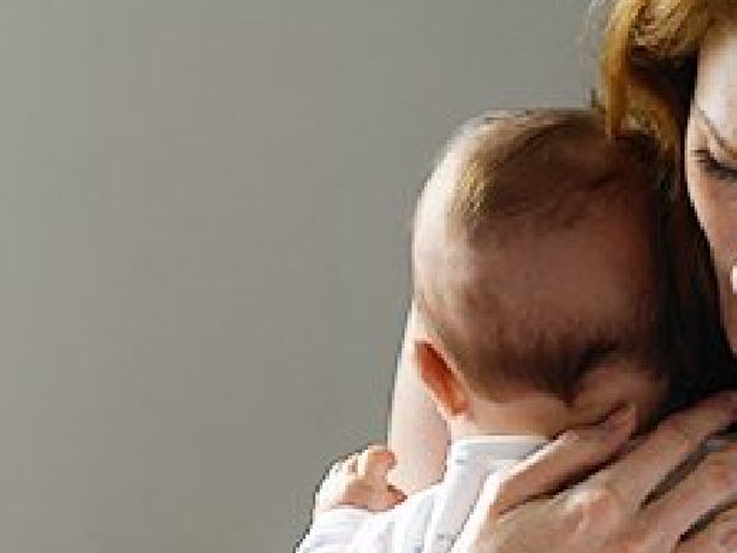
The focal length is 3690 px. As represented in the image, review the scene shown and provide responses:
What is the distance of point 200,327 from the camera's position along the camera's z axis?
296cm

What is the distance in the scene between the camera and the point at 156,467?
9.68 ft

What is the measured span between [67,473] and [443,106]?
1.48 feet

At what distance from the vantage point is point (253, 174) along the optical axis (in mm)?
2960

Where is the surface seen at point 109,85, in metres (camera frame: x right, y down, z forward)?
(-0.20, -0.15, 2.86)

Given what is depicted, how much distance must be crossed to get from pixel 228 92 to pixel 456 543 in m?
1.17

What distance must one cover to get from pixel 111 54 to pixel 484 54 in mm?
373

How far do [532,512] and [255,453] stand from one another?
1.26 meters

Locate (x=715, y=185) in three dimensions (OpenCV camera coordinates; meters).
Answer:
(0.15, -0.04, 1.63)

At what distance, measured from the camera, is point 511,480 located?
69.5 inches

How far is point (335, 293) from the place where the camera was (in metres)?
3.03

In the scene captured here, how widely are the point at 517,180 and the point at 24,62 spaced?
1120 mm

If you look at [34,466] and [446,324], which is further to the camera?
[34,466]

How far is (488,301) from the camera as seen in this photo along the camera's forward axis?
1.75 m

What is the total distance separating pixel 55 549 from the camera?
2.90 metres

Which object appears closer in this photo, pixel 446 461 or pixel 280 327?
pixel 446 461

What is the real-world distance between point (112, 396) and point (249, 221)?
0.60ft

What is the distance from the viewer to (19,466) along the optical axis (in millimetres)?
2863

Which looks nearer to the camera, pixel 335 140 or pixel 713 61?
pixel 713 61

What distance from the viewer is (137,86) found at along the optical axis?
2875 millimetres

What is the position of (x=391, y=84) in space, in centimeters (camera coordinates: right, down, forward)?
(2, -16, 302)
